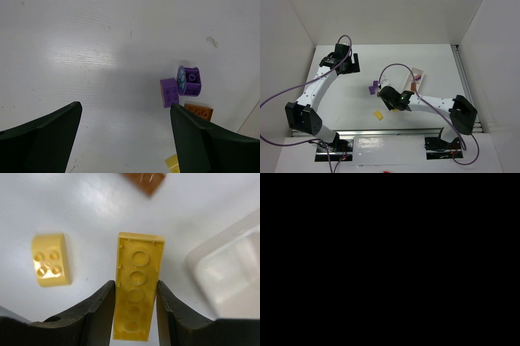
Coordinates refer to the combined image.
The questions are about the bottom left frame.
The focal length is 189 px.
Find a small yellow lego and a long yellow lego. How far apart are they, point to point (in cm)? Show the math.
Small yellow lego: pixel (51, 260), depth ≈ 20.3 cm
Long yellow lego: pixel (136, 286), depth ≈ 14.1 cm
Offset in the image plane ≈ 9.7 cm
Depth offset = 20.3 - 14.1 = 6.2 cm
Distance = sqrt(offset in the image plane^2 + depth offset^2) = sqrt(9.7^2 + 6.2^2) = 11.5 cm
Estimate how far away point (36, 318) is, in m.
0.24
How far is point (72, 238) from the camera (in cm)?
22.2
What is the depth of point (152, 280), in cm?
14.0
